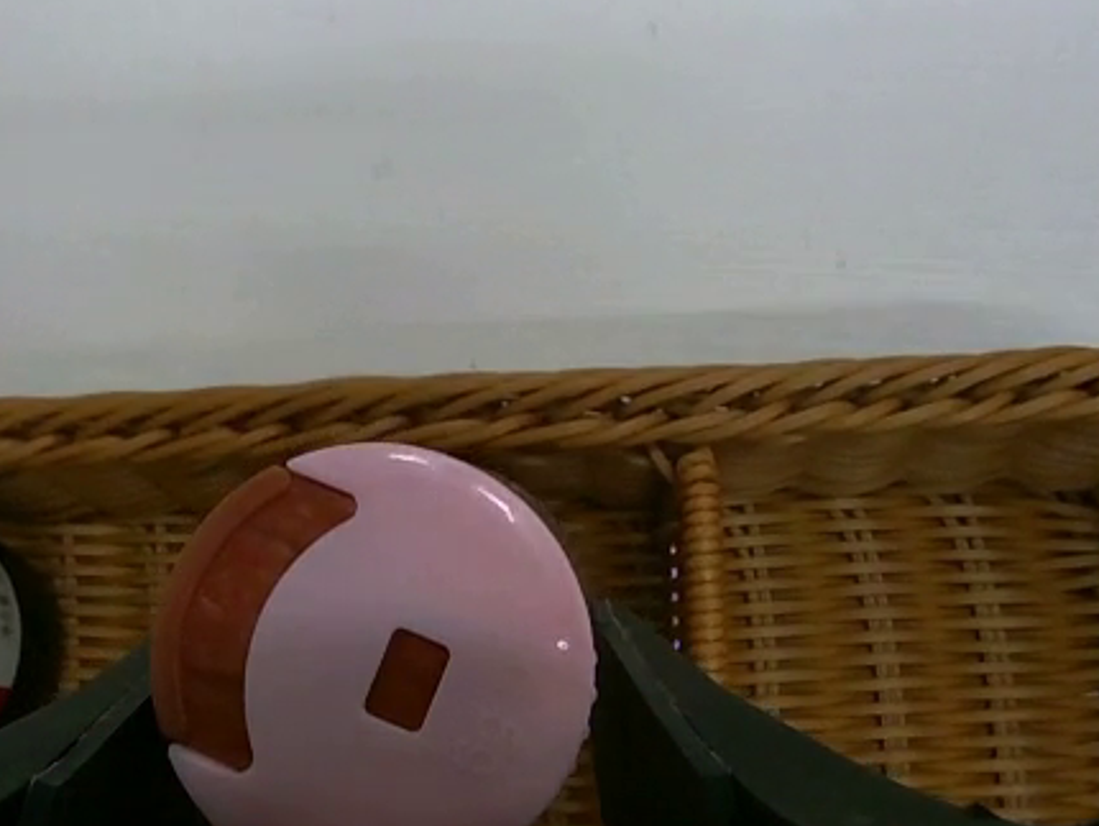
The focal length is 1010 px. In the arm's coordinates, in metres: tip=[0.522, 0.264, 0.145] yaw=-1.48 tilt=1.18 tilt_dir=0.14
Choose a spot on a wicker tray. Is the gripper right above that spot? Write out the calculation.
Wicker tray: at (975, 566)
Where the gripper would land: (407, 630)
Offset right in the picture ≈ 0.121 m
Offset up in the picture ≈ 0.029 m
Picture right, in the arm's axes = (cos(yaw), sin(yaw)) = (cos(-1.48), sin(-1.48)) = (0.091, -0.996)
Picture up, in the arm's axes = (-sin(yaw), cos(yaw)) = (0.996, 0.091)
Move = offset right · picture right + offset up · picture up = 0.121 · (0.091, -0.996) + 0.029 · (0.996, 0.091) = (0.040, -0.118) m
New position = tip + move = (0.522, 0.264) + (0.040, -0.118) = (0.562, 0.146) m
Length of the move = √(0.040² + (-0.118)²) = 0.125 m
Lined up (within 0.02 m)? 0.125 ≥ 0.02, so no
